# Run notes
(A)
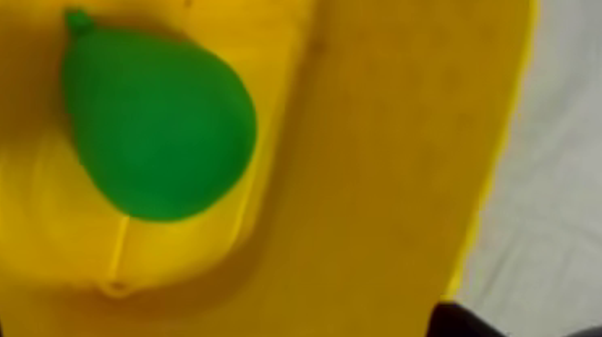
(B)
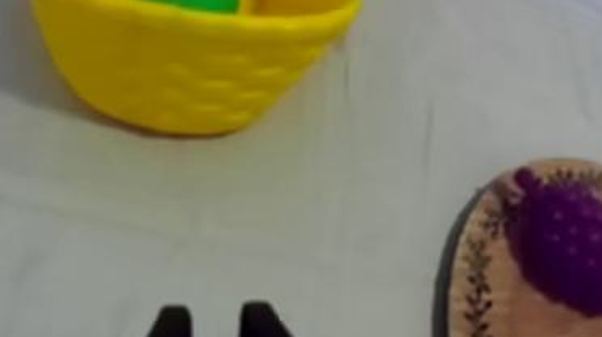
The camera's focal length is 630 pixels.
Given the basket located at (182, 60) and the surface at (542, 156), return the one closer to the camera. basket located at (182, 60)
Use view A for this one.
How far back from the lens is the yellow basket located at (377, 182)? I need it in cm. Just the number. 23.7
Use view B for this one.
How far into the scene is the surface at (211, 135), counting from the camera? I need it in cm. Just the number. 42.0
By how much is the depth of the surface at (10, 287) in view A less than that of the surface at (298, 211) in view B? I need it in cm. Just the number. 16.9
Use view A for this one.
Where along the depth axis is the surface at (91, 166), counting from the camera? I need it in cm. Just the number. 21.6
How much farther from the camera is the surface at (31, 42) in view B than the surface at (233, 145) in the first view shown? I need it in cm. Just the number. 20.2
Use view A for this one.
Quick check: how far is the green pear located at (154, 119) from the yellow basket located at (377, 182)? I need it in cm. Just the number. 8.7
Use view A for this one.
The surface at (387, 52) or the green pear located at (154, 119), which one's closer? green pear located at (154, 119)
